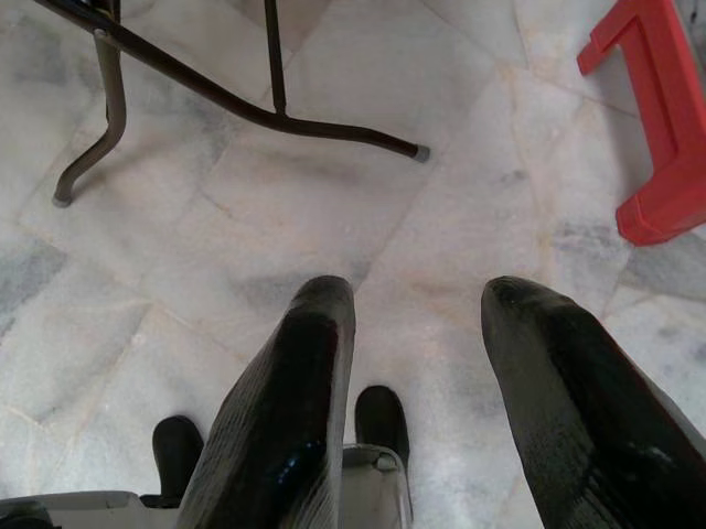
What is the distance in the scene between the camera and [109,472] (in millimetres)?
659

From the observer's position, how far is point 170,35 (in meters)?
0.849

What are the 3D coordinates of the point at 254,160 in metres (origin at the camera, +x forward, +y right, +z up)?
(0.755, -0.169, 0.171)

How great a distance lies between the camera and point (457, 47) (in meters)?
0.777

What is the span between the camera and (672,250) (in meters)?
0.658

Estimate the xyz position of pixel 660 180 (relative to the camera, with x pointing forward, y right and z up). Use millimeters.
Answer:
(580, 402, 106)

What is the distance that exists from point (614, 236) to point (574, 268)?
8.1 cm

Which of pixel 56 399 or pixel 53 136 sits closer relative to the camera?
pixel 56 399

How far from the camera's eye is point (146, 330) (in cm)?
70.4

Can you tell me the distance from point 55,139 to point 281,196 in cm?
46.1

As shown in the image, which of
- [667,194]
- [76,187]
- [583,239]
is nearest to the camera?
[667,194]

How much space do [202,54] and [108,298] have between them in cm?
47.4

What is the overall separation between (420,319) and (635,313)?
1.021 feet

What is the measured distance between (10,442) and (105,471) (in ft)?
0.550

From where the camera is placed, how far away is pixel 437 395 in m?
0.638

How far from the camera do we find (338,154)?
0.742 meters

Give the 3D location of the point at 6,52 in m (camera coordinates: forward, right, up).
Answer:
(0.895, -0.701, 0.421)

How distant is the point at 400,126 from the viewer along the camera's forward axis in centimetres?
74.6

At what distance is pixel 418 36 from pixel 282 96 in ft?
1.063

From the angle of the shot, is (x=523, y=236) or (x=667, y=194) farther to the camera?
(x=523, y=236)

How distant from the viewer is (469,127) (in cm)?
73.3

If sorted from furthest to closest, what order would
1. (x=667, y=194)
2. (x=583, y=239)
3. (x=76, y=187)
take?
(x=76, y=187)
(x=583, y=239)
(x=667, y=194)

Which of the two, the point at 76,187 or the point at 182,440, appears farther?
the point at 76,187
